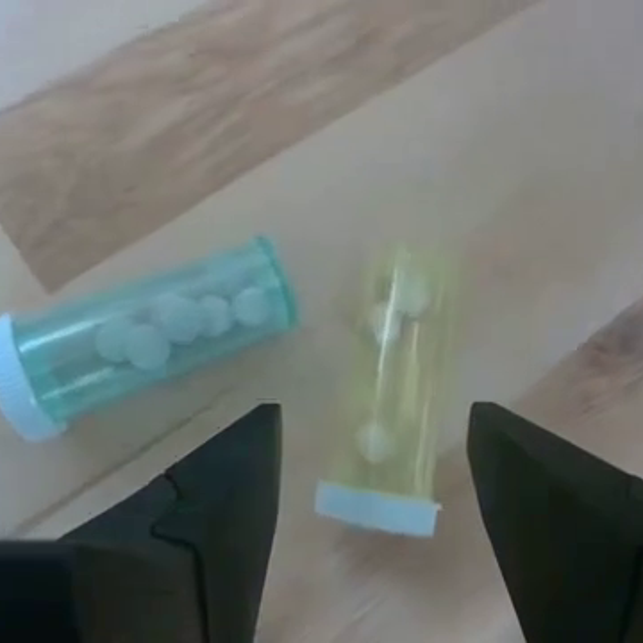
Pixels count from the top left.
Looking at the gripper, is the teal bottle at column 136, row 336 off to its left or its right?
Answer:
left
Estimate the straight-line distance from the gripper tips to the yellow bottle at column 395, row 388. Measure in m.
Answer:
0.039 m
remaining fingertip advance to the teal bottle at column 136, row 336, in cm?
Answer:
2.0 cm
